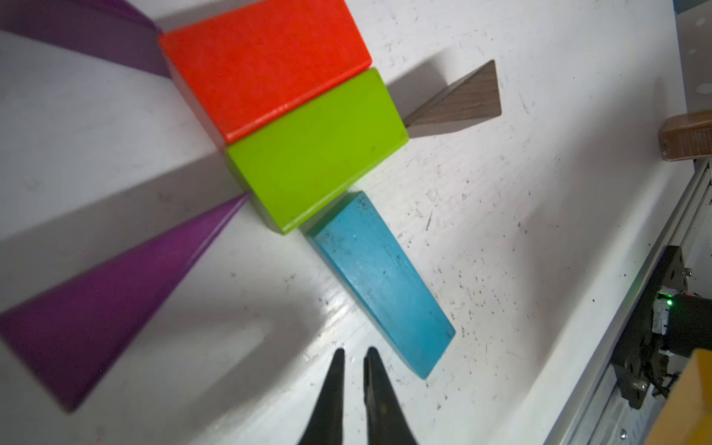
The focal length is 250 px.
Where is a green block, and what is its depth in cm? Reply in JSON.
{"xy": [316, 154], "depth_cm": 8.2}
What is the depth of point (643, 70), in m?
0.28
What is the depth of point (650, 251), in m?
0.30
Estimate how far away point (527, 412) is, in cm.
19.1
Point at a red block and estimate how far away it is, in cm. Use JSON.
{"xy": [266, 65], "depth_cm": 7.5}
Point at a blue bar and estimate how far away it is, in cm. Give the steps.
Position in the image: (381, 282)
Edges: (361, 304), (412, 264)
Span in pixels = sqrt((412 - 361)^2 + (304 - 264)^2) = 65 px
Actual span: about 3.0 cm
Depth = focal length * actual span / span in pixels = 250 * 3.0 / 65 = 11.5 cm
